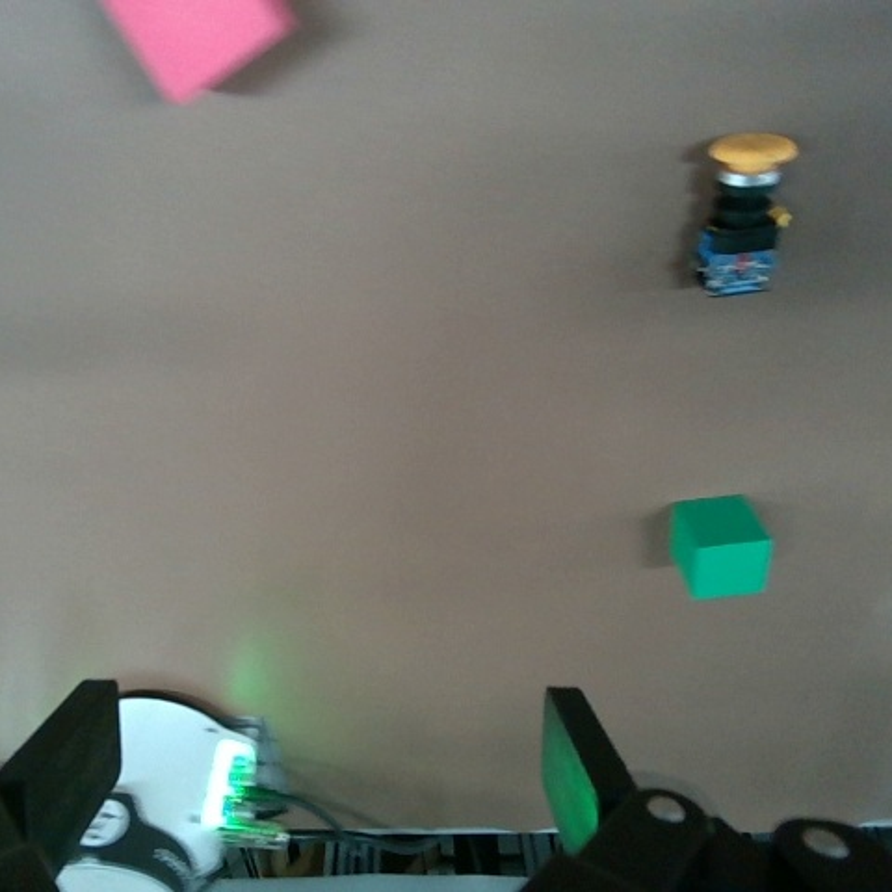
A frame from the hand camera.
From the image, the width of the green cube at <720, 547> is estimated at seven centimetres.
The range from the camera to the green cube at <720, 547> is forty-eight centimetres.
